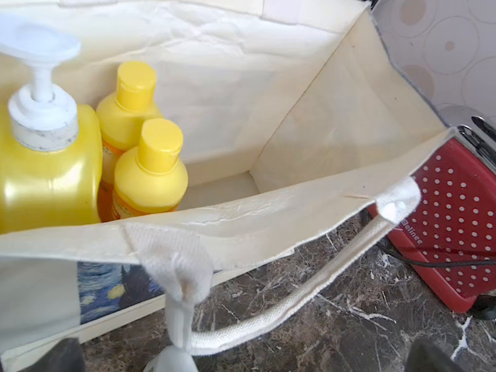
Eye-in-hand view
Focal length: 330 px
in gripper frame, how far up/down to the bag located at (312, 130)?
Down 55 mm.
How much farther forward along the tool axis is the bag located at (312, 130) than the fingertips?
320 mm.
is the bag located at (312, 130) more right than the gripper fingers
Yes.
